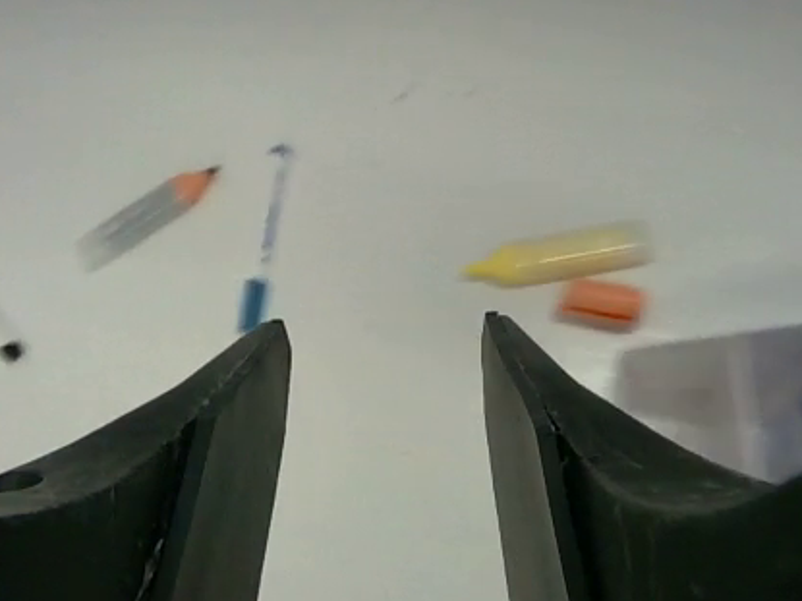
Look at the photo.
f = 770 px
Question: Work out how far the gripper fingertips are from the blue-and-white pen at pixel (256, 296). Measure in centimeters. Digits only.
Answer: 32.0

